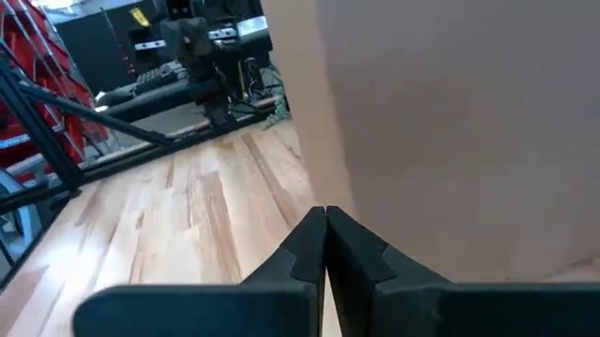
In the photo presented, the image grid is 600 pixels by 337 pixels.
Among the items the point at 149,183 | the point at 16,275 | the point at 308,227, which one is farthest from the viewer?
the point at 149,183

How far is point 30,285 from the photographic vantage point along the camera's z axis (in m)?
0.376

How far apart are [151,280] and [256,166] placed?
0.827 ft

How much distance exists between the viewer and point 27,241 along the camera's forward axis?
47.8cm

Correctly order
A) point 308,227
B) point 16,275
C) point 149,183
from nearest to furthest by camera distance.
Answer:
1. point 308,227
2. point 16,275
3. point 149,183

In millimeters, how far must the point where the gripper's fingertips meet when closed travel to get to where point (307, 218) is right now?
20

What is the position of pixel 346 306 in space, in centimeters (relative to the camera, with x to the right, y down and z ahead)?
(1.2, 3.5, 7.8)

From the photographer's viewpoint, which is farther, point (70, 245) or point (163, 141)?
point (163, 141)

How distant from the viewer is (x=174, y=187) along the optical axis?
0.532 m

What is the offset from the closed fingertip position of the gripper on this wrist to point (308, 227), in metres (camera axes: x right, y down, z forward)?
(-0.009, -0.002, -0.025)

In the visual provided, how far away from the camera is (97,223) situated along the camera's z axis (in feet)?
1.578

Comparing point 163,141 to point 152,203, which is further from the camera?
point 163,141

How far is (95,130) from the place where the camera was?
27.23 inches

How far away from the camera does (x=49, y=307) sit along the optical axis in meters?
0.337

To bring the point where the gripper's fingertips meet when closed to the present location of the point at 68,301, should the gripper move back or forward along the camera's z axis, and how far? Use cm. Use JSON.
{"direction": "forward", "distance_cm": 22.9}

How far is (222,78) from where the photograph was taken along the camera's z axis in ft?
2.202

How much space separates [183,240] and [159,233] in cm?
4.9

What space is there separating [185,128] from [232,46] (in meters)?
0.258

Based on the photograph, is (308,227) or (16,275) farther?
(16,275)

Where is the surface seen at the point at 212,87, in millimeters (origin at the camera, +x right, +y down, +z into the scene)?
(-198, -183, 675)

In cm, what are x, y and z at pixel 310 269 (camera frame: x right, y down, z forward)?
(0.2, 2.0, 6.2)

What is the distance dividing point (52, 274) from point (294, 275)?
0.471 meters

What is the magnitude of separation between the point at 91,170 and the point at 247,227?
48.9cm

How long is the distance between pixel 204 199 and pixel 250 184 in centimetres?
7.5

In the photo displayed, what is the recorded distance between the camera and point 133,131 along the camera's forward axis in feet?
2.191

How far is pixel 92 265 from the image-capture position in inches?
15.25

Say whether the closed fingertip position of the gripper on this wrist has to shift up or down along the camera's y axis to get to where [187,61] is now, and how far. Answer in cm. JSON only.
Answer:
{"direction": "up", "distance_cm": 20.8}
